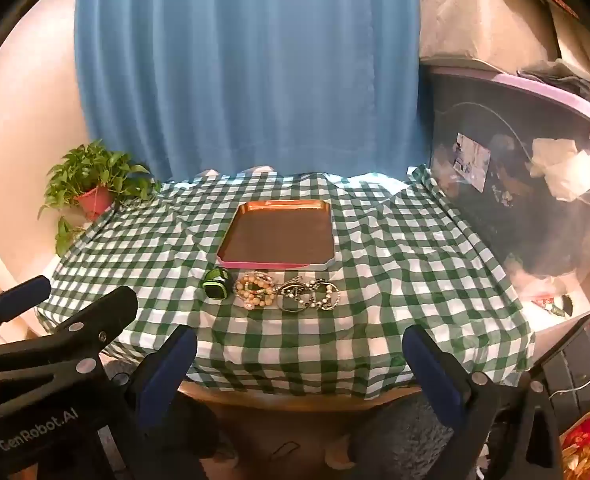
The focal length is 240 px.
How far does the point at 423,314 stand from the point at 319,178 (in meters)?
0.541

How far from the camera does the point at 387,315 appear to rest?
37.7cm

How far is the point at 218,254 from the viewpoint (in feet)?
1.668

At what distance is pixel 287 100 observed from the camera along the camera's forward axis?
25.08 inches

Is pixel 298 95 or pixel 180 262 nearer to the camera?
pixel 180 262

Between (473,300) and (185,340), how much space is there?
48.9 centimetres

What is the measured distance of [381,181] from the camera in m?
0.792

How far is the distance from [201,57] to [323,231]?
2.239ft

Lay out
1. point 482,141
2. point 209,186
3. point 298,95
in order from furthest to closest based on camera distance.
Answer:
point 209,186, point 298,95, point 482,141

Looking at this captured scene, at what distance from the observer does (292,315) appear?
1.290 ft

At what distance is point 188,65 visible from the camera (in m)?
0.596

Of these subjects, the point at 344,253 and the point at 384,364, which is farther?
the point at 344,253

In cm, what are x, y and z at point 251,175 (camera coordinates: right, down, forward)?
(-15.8, -23.7, 86.0)

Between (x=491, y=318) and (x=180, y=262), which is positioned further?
(x=180, y=262)

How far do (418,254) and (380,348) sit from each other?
25.1 centimetres

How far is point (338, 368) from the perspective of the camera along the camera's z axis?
32.2cm

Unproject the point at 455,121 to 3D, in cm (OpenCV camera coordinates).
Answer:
(43.4, -33.4, 50.0)

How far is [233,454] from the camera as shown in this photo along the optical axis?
19.51 inches

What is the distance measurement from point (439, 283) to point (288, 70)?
674mm

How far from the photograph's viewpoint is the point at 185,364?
91 millimetres

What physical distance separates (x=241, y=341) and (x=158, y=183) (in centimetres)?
70.7

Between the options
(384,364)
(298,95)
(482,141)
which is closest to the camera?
(384,364)

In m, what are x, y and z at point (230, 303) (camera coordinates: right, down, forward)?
(-0.117, 0.114, 0.416)
